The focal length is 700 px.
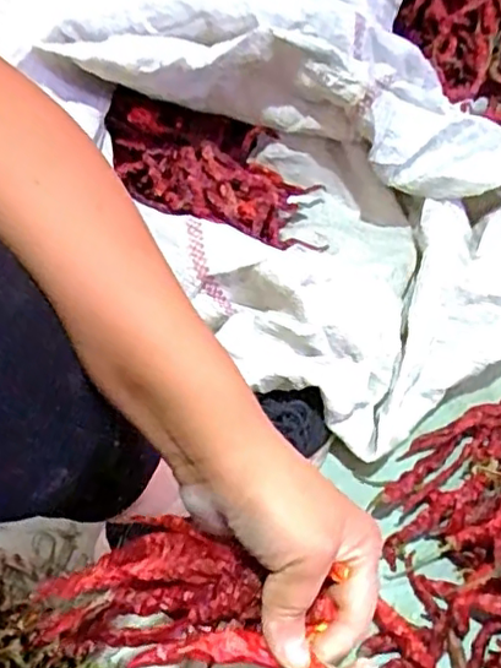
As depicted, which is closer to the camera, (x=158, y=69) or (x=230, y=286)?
(x=230, y=286)

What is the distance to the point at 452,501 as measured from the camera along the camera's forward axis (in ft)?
1.76

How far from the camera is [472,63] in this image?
2.947ft

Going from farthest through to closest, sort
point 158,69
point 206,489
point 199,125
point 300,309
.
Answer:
point 199,125, point 158,69, point 300,309, point 206,489

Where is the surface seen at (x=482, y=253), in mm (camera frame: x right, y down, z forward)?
(208, -72, 636)

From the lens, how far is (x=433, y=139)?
67.0 cm

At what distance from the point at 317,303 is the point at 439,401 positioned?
5.34 inches

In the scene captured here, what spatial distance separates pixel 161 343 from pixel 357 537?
11.8cm

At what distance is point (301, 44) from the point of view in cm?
65.9

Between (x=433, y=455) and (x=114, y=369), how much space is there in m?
0.35

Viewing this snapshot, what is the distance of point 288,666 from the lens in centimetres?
28.2

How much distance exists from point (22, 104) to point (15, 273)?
7.1 cm

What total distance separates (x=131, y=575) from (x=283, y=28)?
0.55 metres

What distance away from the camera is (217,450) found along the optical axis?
28.5 centimetres

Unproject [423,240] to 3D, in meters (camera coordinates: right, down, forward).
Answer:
(0.160, -0.086, 0.655)

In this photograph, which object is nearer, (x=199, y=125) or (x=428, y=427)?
(x=428, y=427)

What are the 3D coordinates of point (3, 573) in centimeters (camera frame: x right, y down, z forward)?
(-18.9, 18.2, 52.7)

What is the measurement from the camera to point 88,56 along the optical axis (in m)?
0.65

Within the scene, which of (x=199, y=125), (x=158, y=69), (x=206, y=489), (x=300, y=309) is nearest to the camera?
(x=206, y=489)

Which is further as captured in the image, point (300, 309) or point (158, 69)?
point (158, 69)

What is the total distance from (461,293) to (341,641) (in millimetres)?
365

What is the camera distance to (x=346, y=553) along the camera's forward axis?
11.77 inches

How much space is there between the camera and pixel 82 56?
654mm
